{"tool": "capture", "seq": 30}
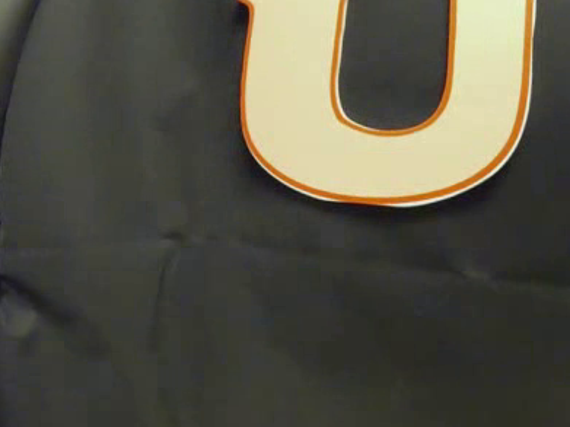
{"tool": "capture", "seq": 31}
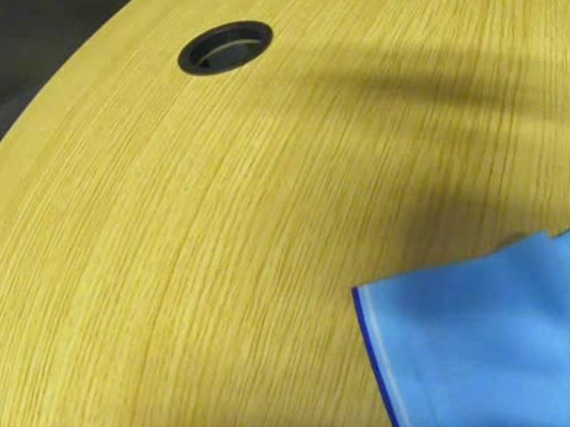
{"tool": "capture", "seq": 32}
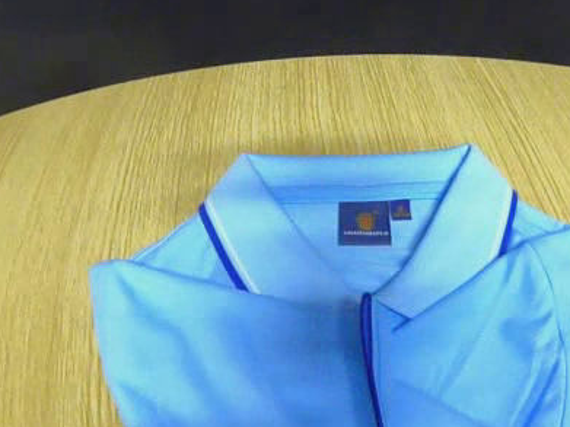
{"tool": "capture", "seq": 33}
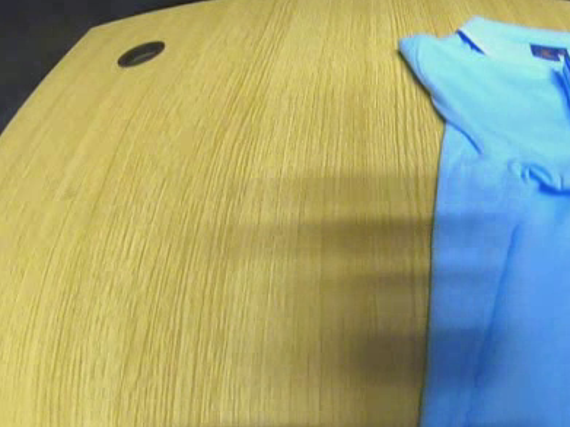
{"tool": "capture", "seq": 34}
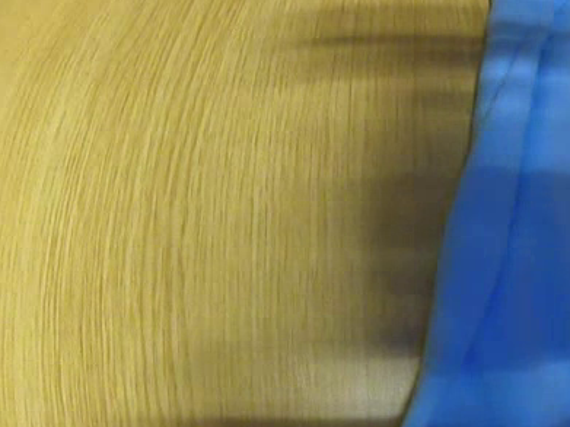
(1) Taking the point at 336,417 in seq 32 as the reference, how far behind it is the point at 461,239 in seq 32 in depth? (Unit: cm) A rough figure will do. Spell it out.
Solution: five centimetres
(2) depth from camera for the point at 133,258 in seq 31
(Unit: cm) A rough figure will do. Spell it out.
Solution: twenty-two centimetres
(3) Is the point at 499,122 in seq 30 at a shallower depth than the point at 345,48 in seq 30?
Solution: yep
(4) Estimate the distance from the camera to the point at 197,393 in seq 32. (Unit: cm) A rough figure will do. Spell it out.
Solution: twenty-one centimetres
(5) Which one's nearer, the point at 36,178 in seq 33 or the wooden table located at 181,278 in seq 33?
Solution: the wooden table located at 181,278 in seq 33
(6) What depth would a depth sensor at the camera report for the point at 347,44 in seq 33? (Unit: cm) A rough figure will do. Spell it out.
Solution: forty-seven centimetres
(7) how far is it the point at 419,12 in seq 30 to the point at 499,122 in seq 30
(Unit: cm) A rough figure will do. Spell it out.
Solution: sixteen centimetres
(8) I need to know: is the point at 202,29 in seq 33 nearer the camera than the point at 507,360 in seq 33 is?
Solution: nope
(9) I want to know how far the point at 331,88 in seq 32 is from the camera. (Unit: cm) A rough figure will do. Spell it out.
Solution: thirty-seven centimetres
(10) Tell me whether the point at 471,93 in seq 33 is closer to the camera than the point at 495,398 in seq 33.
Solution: nope
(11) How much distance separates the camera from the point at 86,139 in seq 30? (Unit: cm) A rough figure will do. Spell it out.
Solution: fifty-two centimetres
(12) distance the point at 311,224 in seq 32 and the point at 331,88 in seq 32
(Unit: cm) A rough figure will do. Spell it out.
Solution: sixteen centimetres
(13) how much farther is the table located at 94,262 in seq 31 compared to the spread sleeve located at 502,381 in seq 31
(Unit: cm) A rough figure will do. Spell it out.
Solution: eight centimetres
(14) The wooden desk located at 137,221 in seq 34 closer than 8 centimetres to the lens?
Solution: nope
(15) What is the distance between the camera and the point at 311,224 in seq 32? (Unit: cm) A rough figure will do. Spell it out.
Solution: twenty-seven centimetres
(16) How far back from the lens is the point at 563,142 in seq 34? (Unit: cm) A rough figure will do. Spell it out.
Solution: fourteen centimetres
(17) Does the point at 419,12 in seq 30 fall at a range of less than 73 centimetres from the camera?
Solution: yep
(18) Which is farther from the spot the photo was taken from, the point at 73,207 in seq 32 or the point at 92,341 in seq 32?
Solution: the point at 73,207 in seq 32
